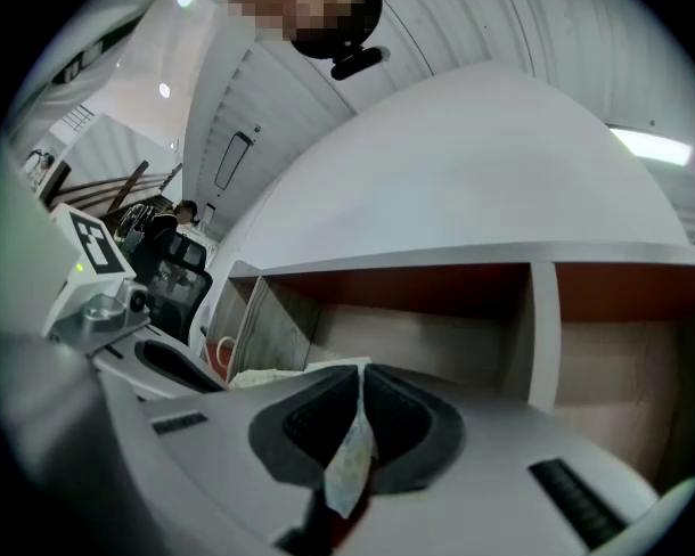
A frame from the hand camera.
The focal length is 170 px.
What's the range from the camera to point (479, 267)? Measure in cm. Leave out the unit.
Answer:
7.5
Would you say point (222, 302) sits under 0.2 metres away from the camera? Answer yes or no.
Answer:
no
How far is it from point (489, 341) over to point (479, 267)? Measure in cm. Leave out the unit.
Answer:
13.1
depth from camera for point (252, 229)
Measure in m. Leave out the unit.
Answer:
1.310
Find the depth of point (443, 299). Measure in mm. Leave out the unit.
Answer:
137
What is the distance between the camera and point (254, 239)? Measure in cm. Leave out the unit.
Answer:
105.4
